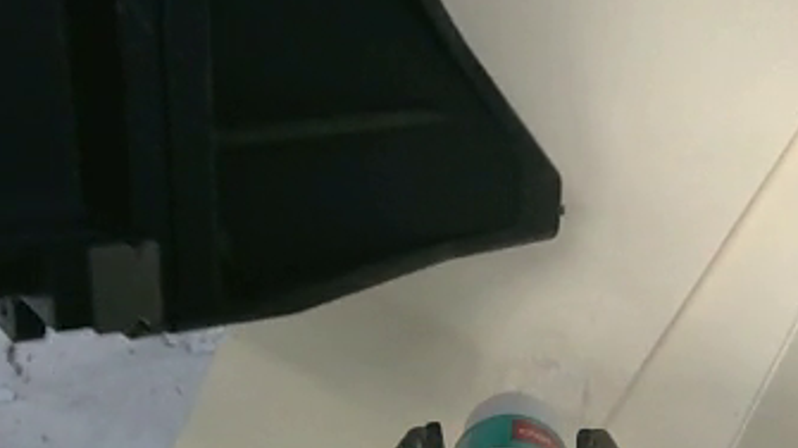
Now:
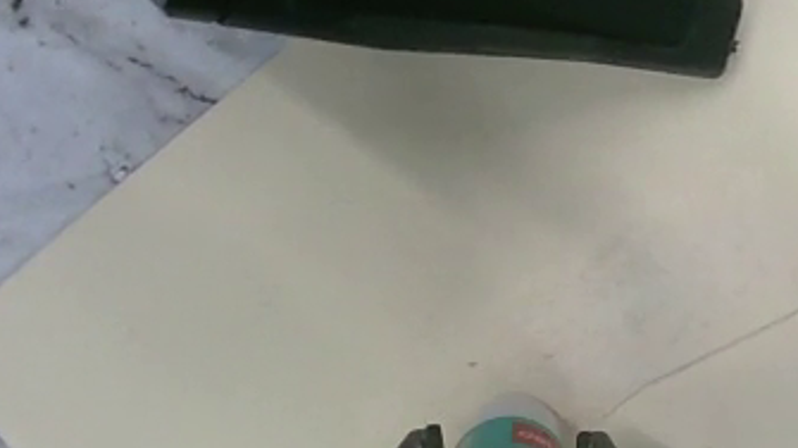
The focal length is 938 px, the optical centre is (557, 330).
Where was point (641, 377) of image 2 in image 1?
out of view
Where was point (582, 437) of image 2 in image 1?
on the gripper
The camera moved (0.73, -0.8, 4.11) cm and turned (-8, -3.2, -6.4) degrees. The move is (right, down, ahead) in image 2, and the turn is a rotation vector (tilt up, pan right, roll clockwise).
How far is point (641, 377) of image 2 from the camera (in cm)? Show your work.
Same point in image 1: out of view, so can't triangulate
Depth ≈ 16.2 cm
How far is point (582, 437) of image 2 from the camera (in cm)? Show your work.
Same point in image 1: it moves with the camera, so can't triangulate
Depth ≈ 14.9 cm
